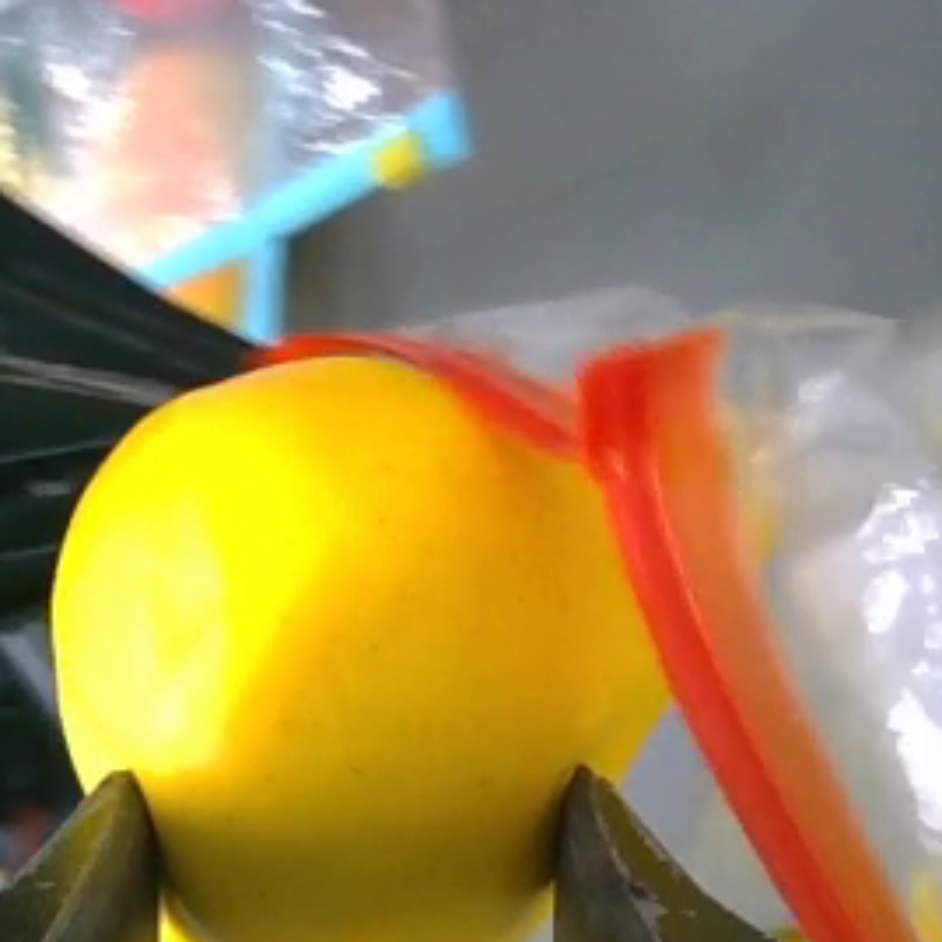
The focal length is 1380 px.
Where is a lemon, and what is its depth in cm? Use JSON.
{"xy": [337, 656], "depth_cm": 13.0}
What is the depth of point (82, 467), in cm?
20.4
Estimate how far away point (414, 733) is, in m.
0.133
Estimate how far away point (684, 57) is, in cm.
36.2
